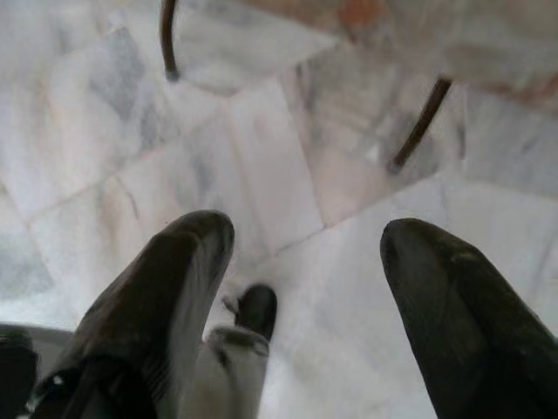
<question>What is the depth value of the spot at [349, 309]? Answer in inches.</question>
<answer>25.1</answer>
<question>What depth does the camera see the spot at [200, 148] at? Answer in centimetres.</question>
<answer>67.4</answer>
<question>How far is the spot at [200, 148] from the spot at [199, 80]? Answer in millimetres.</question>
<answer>136</answer>
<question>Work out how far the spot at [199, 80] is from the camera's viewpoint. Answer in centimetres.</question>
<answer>68.7</answer>
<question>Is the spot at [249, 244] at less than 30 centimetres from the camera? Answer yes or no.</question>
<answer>no</answer>
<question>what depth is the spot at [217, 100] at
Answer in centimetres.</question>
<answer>68.1</answer>
